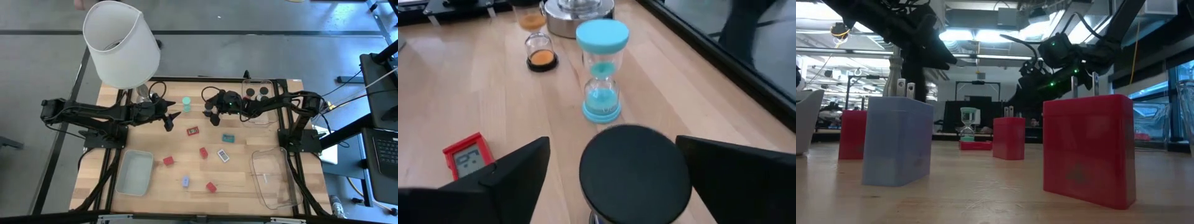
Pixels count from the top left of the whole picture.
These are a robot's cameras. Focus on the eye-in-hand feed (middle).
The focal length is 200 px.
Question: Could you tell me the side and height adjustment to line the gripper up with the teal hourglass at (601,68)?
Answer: About 0.2 in left and 1.1 in up.

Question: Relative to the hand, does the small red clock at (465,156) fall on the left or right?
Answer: Left, judging by the image.

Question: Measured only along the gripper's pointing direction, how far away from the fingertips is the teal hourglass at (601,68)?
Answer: About 3.6 in along the axis.

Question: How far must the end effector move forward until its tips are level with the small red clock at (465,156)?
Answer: 2.6 in more.

